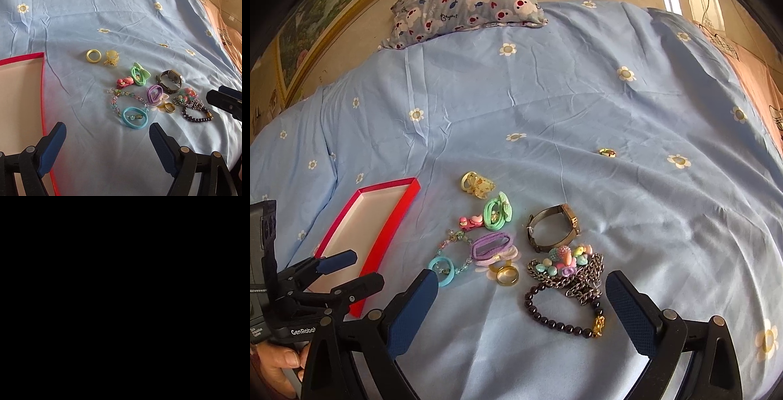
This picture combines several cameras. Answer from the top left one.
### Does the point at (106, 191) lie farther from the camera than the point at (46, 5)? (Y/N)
N

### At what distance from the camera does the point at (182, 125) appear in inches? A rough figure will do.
Roughly 8 in

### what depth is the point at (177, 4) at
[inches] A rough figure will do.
Roughly 20 in

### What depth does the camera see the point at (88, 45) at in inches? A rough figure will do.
Roughly 12 in

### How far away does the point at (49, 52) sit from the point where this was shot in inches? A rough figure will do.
Roughly 11 in

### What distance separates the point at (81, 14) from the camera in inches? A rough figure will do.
Roughly 15 in

